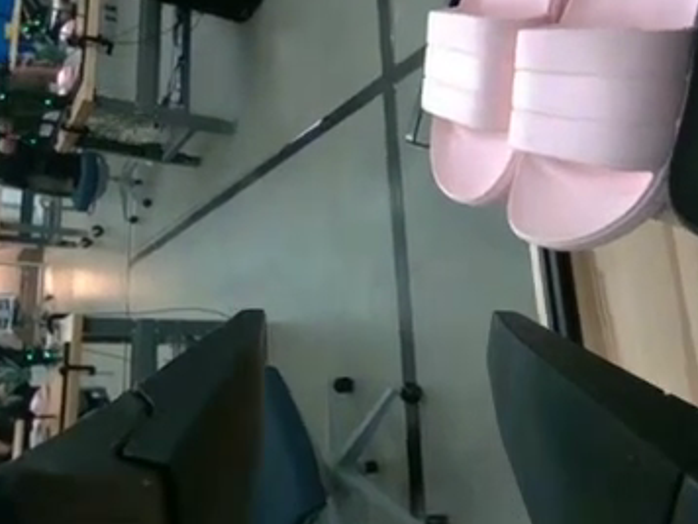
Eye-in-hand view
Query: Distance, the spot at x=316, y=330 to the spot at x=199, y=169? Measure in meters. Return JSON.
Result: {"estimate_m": 1.79}
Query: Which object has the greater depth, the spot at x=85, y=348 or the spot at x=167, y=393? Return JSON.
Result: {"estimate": "spot at x=85, y=348"}
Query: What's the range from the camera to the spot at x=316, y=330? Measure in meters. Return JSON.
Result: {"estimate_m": 2.64}
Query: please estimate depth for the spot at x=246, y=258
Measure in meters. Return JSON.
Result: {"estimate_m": 3.30}
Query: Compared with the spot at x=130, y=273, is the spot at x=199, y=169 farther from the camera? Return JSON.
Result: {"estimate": false}
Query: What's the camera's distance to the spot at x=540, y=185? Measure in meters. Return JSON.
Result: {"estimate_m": 0.39}
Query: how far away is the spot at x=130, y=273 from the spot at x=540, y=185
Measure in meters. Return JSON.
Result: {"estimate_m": 5.14}
